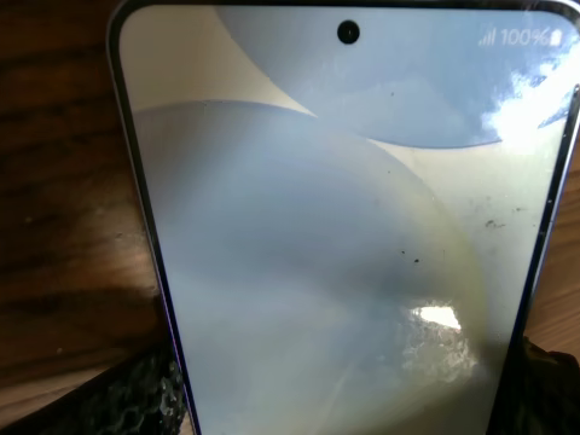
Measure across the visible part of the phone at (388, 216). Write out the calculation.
True size ~ 8.0 cm
Endpoints: (145, 217), (552, 216)
Apparent size = sqrt((552 - 145)**2 + (217 - 216)**2) = 407 px
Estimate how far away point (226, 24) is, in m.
0.062
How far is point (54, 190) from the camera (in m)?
0.070
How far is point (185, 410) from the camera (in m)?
0.094
